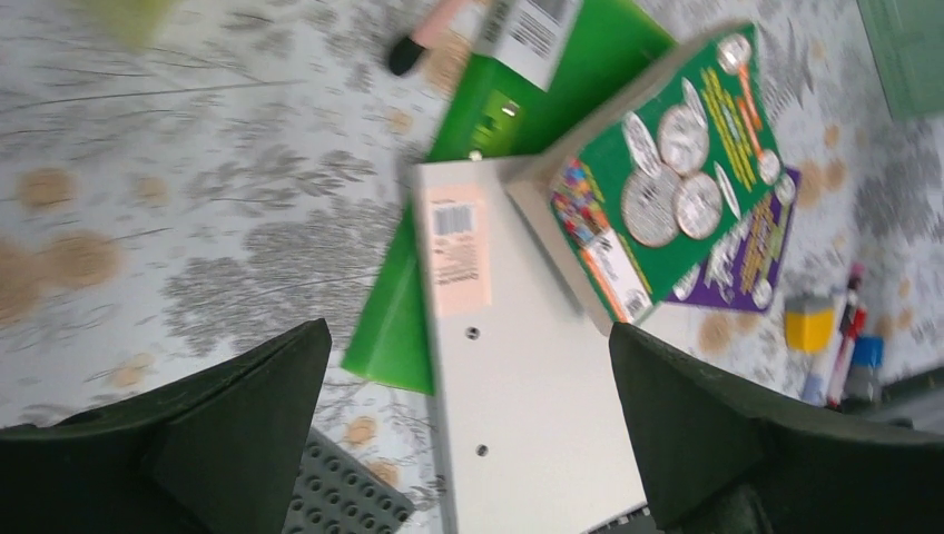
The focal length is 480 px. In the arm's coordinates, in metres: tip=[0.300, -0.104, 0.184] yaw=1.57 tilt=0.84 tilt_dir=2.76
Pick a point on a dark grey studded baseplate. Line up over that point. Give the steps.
Dark grey studded baseplate: at (345, 503)
Going straight down, the gripper lands at: (367, 274)
Offset right in the image ≈ -0.018 m
Offset up in the image ≈ -0.151 m
Image right, in the arm's axes = (cos(yaw), sin(yaw)) = (cos(1.57), sin(1.57)) = (0.001, 1.000)
Image up, in the arm's axes = (-sin(yaw), cos(yaw)) = (-1.000, 0.001)
Move = offset right × image right + offset up × image up = -0.018 × (0.001, 1.000) + (-0.151) × (-1.000, 0.001) = (0.151, -0.018) m
Target = tip + move = (0.300, -0.104) + (0.151, -0.018) = (0.451, -0.122) m
Distance to move = √(0.151² + (-0.018)²) = 0.152 m
Lined up before moving (within 0.02 m)? 0.152 ≥ 0.02, so no
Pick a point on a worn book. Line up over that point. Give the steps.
Worn book: at (654, 177)
Going straight down, the gripper lands at: (367, 274)
Offset right in the image ≈ 0.177 m
Offset up in the image ≈ 0.064 m
Image right, in the arm's axes = (cos(yaw), sin(yaw)) = (cos(1.57), sin(1.57)) = (0.001, 1.000)
Image up, in the arm's axes = (-sin(yaw), cos(yaw)) = (-1.000, 0.001)
Move = offset right × image right + offset up × image up = 0.177 × (0.001, 1.000) + 0.064 × (-1.000, 0.001) = (-0.064, 0.177) m
Target = tip + move = (0.300, -0.104) + (-0.064, 0.177) = (0.236, 0.073) m
Distance to move = √((-0.064)² + 0.177²) = 0.188 m
Lined up before moving (within 0.02 m)? 0.188 ≥ 0.02, so no
